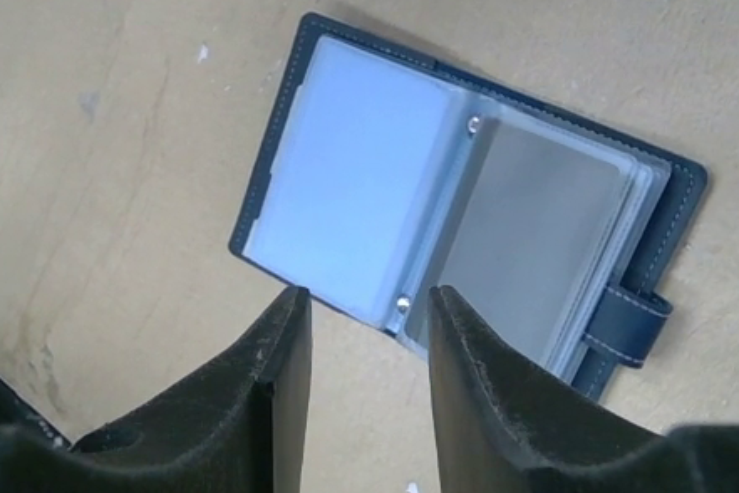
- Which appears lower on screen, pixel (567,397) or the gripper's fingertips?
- pixel (567,397)
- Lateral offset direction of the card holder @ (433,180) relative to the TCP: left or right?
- right
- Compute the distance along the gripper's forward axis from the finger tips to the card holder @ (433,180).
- 92 mm
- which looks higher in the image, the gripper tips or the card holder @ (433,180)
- the card holder @ (433,180)
